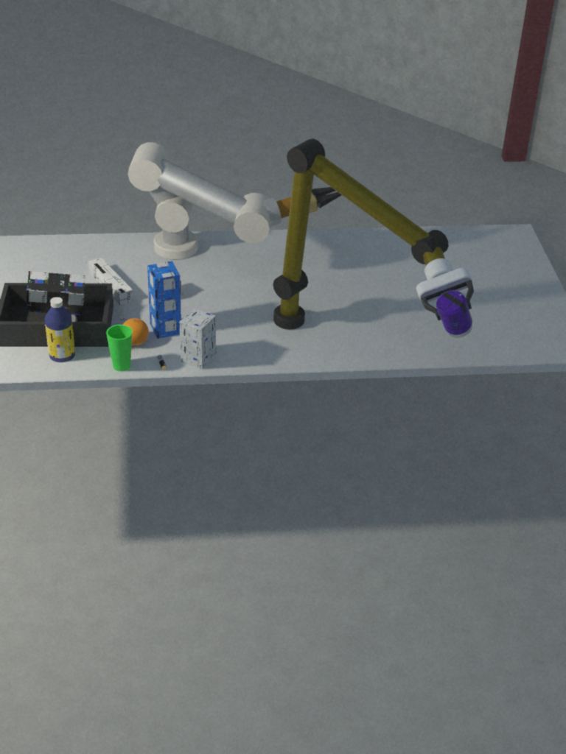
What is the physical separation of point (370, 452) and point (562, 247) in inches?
62.04

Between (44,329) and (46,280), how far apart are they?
0.134 meters

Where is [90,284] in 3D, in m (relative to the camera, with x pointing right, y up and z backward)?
(-0.542, 0.260, -3.266)

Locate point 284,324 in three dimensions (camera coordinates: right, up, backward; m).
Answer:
(0.005, 0.147, -3.241)

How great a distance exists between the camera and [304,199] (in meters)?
3.000

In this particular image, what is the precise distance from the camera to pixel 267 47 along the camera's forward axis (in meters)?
6.227

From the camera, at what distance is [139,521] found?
11.562 feet

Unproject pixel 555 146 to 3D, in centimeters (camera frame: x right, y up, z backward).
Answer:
(125.1, 105.8, -533.9)

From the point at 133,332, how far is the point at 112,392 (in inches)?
36.02

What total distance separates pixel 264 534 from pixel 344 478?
1.167ft

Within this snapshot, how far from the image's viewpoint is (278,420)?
391.5cm

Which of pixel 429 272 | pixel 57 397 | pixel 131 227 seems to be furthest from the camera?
pixel 131 227

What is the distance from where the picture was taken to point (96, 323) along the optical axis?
3120 mm

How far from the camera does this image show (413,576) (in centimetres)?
338.7

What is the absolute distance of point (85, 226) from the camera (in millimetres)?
4859

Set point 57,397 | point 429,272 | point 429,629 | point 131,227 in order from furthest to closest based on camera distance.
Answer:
point 131,227
point 57,397
point 429,629
point 429,272

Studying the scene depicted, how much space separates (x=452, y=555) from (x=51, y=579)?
3.856 feet

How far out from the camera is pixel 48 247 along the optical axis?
355.2 cm

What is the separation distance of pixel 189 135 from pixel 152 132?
0.584 feet

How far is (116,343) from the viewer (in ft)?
9.887

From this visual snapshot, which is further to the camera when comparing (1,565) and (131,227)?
(131,227)
